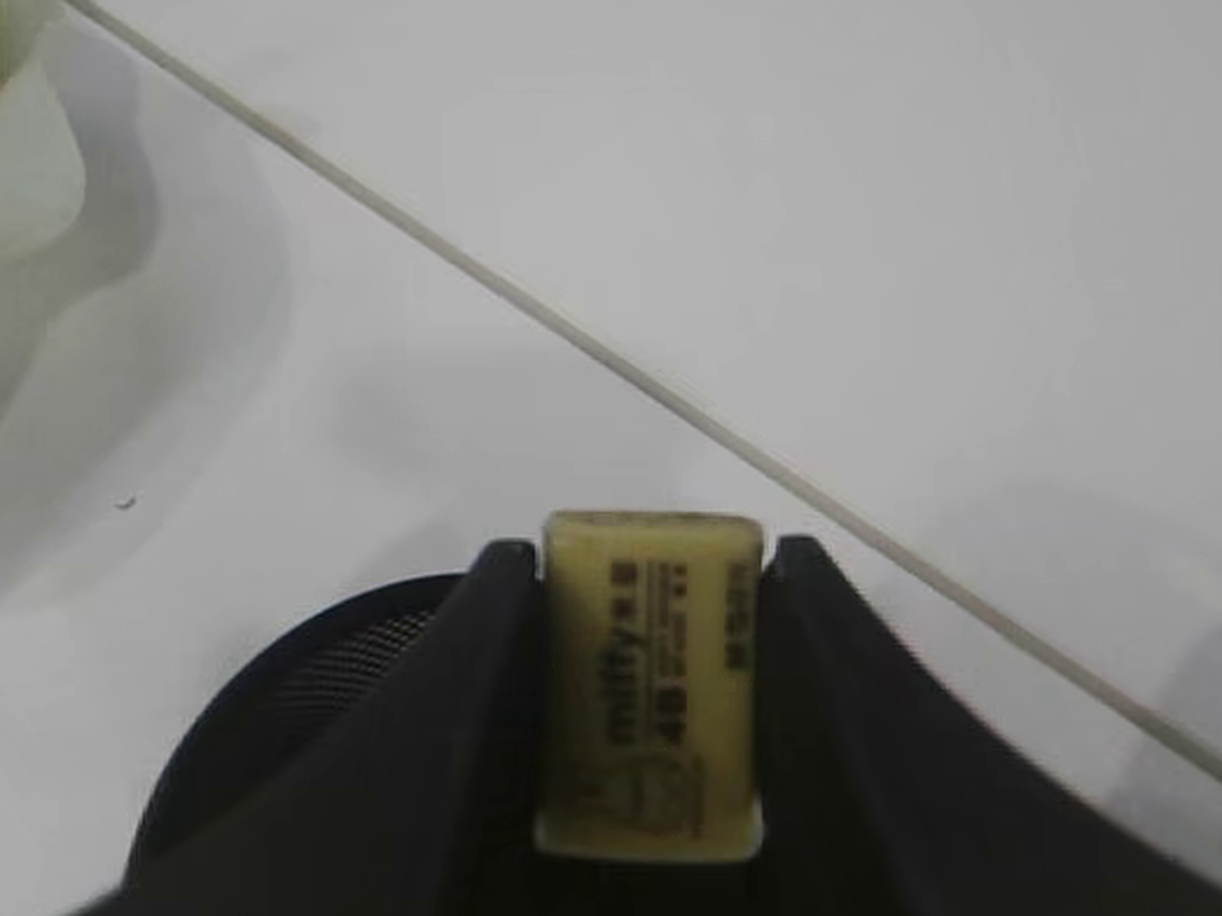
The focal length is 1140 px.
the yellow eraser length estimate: 3.3 centimeters
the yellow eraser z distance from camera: 11.0 centimeters
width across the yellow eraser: 2.0 centimeters
